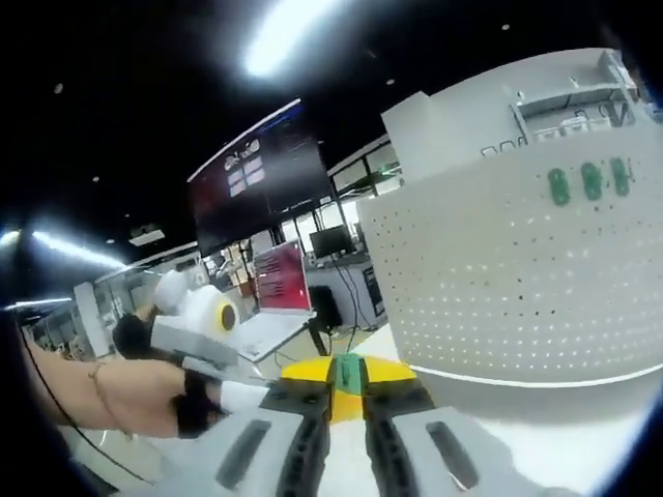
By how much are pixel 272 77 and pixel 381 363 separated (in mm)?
2534

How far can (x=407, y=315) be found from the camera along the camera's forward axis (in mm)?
397

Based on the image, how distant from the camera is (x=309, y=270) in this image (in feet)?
9.998

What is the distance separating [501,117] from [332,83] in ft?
6.652

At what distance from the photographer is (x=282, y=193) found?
1.970 ft

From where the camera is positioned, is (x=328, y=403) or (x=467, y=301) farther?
(x=467, y=301)

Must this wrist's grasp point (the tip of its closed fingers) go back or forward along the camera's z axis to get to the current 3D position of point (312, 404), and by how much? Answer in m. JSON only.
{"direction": "back", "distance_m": 0.068}

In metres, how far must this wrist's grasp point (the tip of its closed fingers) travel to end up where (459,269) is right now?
0.233

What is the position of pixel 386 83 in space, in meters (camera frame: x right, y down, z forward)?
(0.510, -2.072, 2.029)

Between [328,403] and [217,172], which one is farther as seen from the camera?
[217,172]

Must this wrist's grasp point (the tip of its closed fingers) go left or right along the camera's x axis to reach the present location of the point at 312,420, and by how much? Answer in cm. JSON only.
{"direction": "left", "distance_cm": 2.1}

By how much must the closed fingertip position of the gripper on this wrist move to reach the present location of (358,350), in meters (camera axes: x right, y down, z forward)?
(0.030, 0.222, 0.462)

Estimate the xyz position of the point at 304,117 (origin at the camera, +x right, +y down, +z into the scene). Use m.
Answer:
(-0.120, -0.403, 0.549)

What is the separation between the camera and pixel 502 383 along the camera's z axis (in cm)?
26.2

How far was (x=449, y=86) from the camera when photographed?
201.1 cm

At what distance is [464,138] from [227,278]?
498.7 centimetres

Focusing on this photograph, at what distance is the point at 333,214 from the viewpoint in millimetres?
5377

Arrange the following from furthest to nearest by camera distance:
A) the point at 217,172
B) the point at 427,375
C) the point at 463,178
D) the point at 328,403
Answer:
the point at 217,172, the point at 427,375, the point at 463,178, the point at 328,403

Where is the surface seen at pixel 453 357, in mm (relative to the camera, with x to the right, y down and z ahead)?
(201, 192, 338)

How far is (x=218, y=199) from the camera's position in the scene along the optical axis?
2.232 ft

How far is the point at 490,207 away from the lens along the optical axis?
0.234 m

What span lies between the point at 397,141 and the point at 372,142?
3.679 feet

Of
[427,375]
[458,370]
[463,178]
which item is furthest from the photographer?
[427,375]

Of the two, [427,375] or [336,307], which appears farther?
[336,307]

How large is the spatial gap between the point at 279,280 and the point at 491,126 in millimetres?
2758

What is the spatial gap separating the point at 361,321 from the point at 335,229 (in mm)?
1332

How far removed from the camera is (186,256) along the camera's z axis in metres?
5.240
